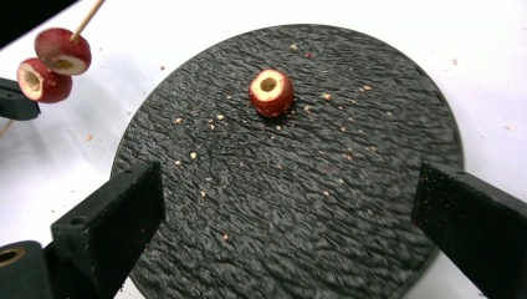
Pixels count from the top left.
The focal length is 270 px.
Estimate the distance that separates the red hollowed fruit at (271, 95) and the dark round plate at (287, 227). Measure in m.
0.082

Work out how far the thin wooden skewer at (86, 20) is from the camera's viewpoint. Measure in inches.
6.5

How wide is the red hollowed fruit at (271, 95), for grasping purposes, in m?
0.028

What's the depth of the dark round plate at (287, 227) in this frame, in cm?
14.6

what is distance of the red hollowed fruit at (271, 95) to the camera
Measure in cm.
17.3

